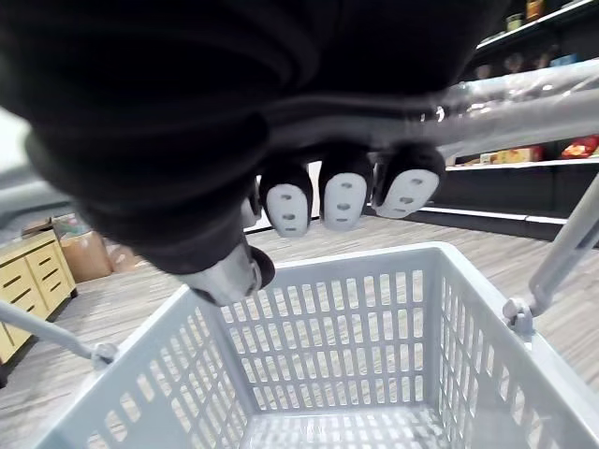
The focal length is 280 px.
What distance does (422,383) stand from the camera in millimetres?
301

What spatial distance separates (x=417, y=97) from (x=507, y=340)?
11.7 cm

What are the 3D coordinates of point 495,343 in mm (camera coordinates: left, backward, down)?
(-98, -136, 52)

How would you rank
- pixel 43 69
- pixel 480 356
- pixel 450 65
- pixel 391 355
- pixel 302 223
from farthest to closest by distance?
pixel 391 355 → pixel 480 356 → pixel 302 223 → pixel 450 65 → pixel 43 69

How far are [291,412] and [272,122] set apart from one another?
1.161 ft

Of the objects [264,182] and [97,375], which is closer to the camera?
[264,182]

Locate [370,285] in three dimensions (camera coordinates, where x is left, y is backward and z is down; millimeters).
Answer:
(-78, -281, 50)

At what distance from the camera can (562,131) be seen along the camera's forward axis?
6.8 cm

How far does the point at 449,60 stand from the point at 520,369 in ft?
0.402

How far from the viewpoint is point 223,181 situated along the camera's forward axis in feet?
0.191

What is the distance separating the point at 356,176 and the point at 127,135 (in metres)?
0.052

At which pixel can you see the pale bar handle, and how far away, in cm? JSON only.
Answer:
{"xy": [533, 99], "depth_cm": 6.6}

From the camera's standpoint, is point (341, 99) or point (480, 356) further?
point (480, 356)

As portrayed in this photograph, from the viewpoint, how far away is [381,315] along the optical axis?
286 millimetres

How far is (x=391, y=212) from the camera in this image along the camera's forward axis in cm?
9.5

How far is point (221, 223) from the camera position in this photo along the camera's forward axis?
6.3 centimetres

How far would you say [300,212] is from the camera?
0.086m

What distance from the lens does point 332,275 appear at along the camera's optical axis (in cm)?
28.1
